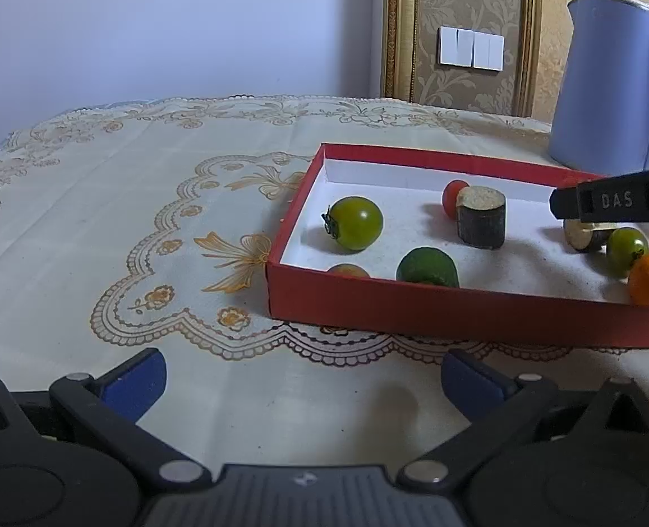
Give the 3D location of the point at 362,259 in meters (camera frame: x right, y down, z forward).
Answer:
(0.023, -0.003, 0.253)

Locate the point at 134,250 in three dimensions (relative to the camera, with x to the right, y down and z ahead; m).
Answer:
(-0.124, -0.008, 0.255)

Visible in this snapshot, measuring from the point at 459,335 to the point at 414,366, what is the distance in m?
0.03

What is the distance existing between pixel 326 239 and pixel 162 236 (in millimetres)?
111

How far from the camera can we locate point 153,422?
14.9cm

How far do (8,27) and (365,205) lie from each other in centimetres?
106.0

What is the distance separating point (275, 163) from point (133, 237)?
0.545 feet

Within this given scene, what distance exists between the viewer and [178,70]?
0.85 meters

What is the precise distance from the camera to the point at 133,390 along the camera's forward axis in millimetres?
106

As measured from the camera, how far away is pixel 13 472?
0.05m

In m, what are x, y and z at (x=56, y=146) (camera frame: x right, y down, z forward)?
(-0.357, -0.155, 0.462)

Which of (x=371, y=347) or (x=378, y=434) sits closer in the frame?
(x=378, y=434)

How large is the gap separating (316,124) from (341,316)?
0.35 meters

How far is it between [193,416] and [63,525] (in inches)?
4.55

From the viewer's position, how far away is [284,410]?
6.30 inches

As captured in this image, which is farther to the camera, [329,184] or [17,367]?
[329,184]

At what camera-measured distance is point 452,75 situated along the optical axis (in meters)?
0.86

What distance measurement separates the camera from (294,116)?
0.54 m

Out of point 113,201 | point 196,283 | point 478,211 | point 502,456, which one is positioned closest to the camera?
point 502,456

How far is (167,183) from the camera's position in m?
0.35

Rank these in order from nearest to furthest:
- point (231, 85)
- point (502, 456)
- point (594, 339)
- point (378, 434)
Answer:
point (502, 456)
point (378, 434)
point (594, 339)
point (231, 85)

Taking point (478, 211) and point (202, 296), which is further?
point (478, 211)

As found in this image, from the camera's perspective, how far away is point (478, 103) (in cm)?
90.2
